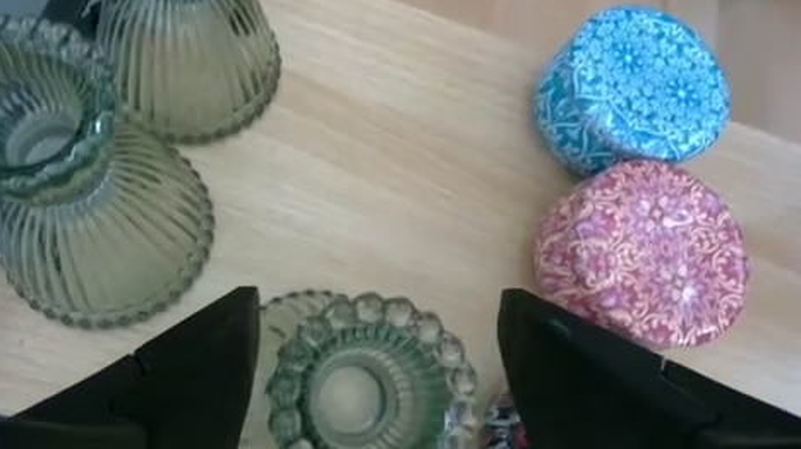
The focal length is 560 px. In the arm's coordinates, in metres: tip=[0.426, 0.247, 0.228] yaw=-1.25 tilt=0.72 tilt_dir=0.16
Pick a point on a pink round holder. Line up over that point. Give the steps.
Pink round holder: at (642, 251)
Spot straight below the gripper: (376, 311)
Offset right in the image ≈ 0.096 m
Offset up in the image ≈ 0.030 m
Image right, in the arm's axes = (cos(yaw), sin(yaw)) = (cos(-1.25), sin(-1.25)) = (0.315, -0.949)
Image up, in the arm's axes = (-sin(yaw), cos(yaw)) = (0.949, 0.315)
Move = offset right · image right + offset up · image up = 0.096 · (0.315, -0.949) + 0.030 · (0.949, 0.315) = (0.059, -0.082) m
New position = tip + move = (0.426, 0.247) + (0.059, -0.082) = (0.485, 0.165) m
Distance to move = √(0.059² + (-0.082)²) = 0.101 m
Lined up before the move (within 0.02 m)? 0.101 ≥ 0.02, so no
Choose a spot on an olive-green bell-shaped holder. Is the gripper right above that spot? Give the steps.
Olive-green bell-shaped holder: at (369, 403)
Spot straight below the gripper: (376, 311)
Offset right in the image ≈ -0.001 m
Offset up in the image ≈ -0.016 m
Image right, in the arm's axes = (cos(yaw), sin(yaw)) = (cos(-1.25), sin(-1.25)) = (0.315, -0.949)
Image up, in the arm's axes = (-sin(yaw), cos(yaw)) = (0.949, 0.315)
Move = offset right · image right + offset up · image up = -0.001 · (0.315, -0.949) + (-0.016) · (0.949, 0.315) = (-0.015, -0.004) m
New position = tip + move = (0.426, 0.247) + (-0.015, -0.004) = (0.411, 0.243) m
Distance to move = √((-0.015)² + (-0.004)²) = 0.016 m
Lined up (within 0.02 m)? 0.016 < 0.02, so yes
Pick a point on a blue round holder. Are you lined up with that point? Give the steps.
Blue round holder: at (632, 86)
Spot straight below the gripper: (376, 311)
Offset right in the image ≈ 0.103 m
Offset up in the image ≈ 0.089 m
Image right, in the arm's axes = (cos(yaw), sin(yaw)) = (cos(-1.25), sin(-1.25)) = (0.315, -0.949)
Image up, in the arm's axes = (-sin(yaw), cos(yaw)) = (0.949, 0.315)
Move = offset right · image right + offset up · image up = 0.103 · (0.315, -0.949) + 0.089 · (0.949, 0.315) = (0.117, -0.070) m
New position = tip + move = (0.426, 0.247) + (0.117, -0.070) = (0.543, 0.177) m
Distance to move = √(0.117² + (-0.070)²) = 0.136 m
Lined up (within 0.02 m)? 0.136 ≥ 0.02, so no
